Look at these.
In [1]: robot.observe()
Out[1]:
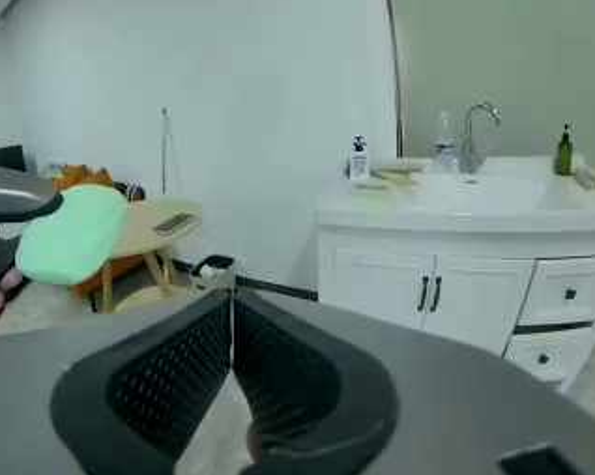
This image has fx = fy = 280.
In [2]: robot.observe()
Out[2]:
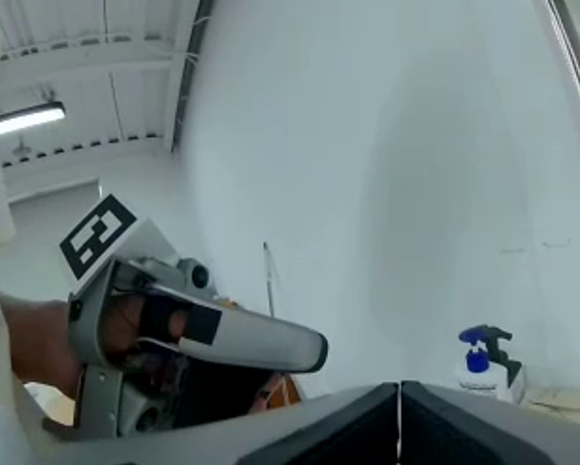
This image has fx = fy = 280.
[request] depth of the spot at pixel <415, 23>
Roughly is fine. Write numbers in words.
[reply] Forty-three centimetres
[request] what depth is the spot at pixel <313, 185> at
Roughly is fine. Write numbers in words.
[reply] Eighty-six centimetres
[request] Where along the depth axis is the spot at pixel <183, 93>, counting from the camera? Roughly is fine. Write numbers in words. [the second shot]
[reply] Two hundred seventy centimetres
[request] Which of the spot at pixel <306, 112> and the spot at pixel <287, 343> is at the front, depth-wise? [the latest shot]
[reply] The spot at pixel <287, 343>
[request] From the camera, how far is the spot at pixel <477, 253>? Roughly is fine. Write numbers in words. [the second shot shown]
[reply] Forty centimetres
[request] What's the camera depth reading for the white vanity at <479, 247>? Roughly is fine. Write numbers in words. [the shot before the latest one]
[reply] Seventy-three centimetres
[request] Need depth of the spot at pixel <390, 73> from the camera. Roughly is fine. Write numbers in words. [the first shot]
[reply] Ninety-eight centimetres
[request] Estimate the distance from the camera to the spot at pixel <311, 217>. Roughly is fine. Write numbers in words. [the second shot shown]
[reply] Ninety-one centimetres
